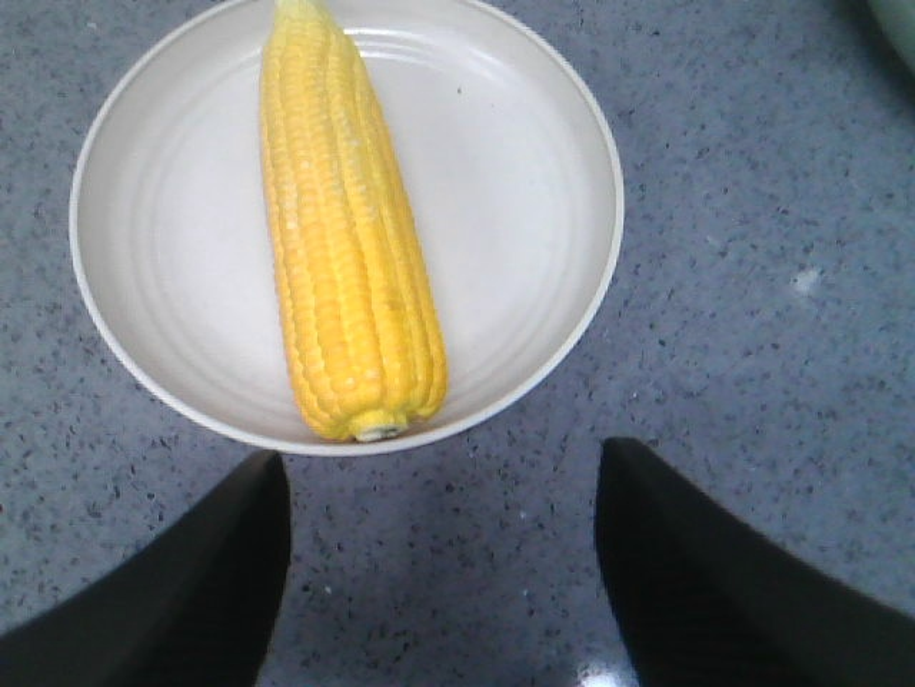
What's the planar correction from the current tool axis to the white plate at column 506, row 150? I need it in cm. 2.9 cm right, 2.8 cm up
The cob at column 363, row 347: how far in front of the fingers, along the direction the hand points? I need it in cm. 8.3 cm
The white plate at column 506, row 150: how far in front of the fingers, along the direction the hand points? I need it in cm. 18.7 cm
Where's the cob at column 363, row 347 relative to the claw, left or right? left
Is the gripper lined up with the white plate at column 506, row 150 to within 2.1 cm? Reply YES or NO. NO
